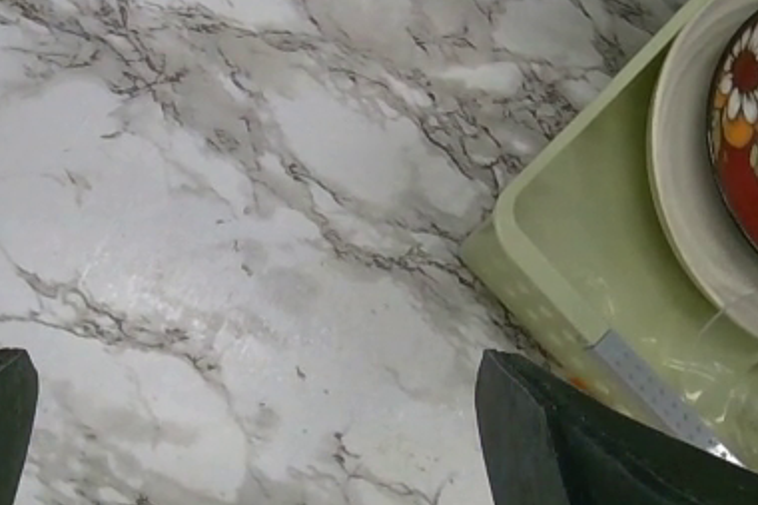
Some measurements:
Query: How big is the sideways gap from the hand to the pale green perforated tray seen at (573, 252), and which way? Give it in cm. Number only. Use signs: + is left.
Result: -14.7
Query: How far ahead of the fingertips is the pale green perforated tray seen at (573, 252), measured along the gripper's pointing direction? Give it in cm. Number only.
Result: 17.3
